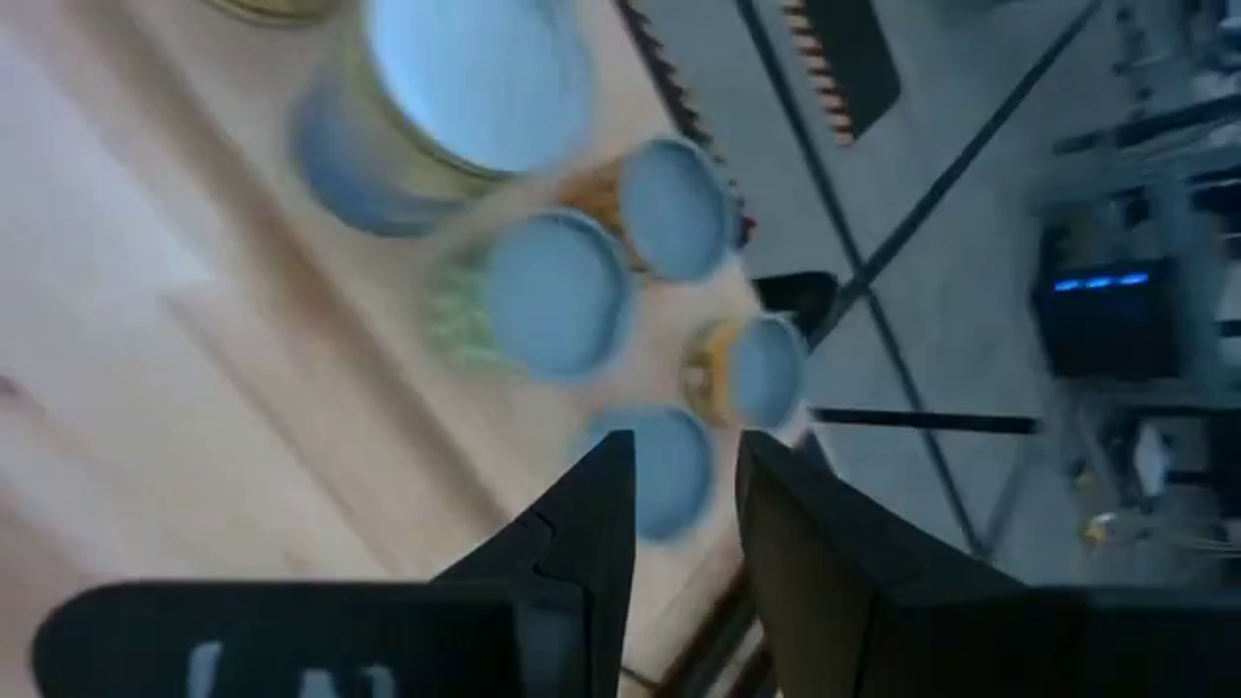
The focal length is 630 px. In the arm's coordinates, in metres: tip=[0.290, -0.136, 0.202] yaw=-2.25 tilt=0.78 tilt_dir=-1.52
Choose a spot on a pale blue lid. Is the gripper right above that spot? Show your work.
Pale blue lid: at (557, 291)
Going straight down, the gripper lands at: (362, 443)
Offset right in the picture ≈ 0.042 m
Offset up in the picture ≈ 0.057 m
Picture right, in the arm's axes = (cos(yaw), sin(yaw)) = (cos(-2.25), sin(-2.25)) = (-0.628, -0.778)
Picture up, in the arm's axes = (-sin(yaw), cos(yaw)) = (0.778, -0.628)
Move = offset right × picture right + offset up × picture up = 0.042 × (-0.628, -0.778) + 0.057 × (0.778, -0.628) = (0.018, -0.068) m
New position = tip + move = (0.290, -0.136) + (0.018, -0.068) = (0.308, -0.204) m
Length of the move = √(0.018² + (-0.068)²) = 0.070 m
Lined up (within 0.02 m)? 0.070 ≥ 0.02, so no
